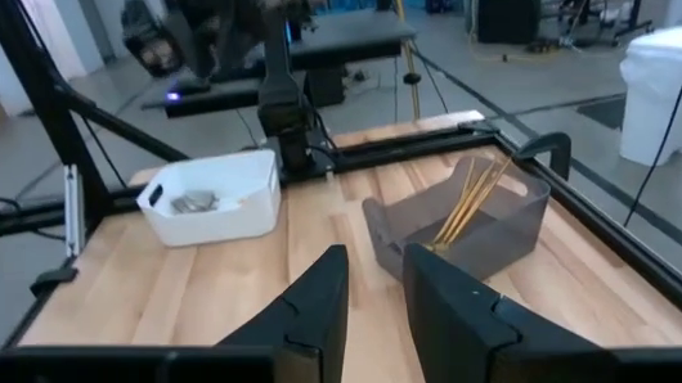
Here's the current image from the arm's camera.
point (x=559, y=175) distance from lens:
67.4 cm.
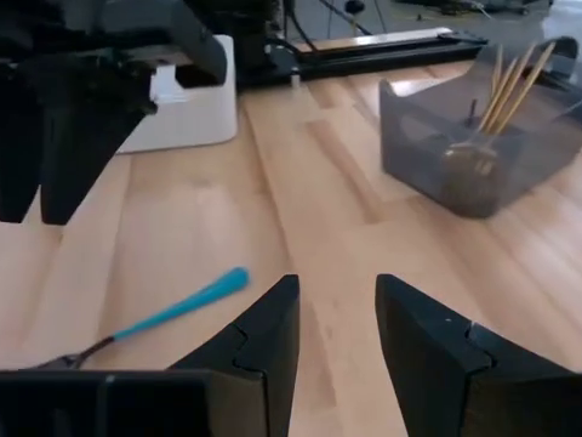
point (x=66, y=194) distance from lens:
19.5 cm.
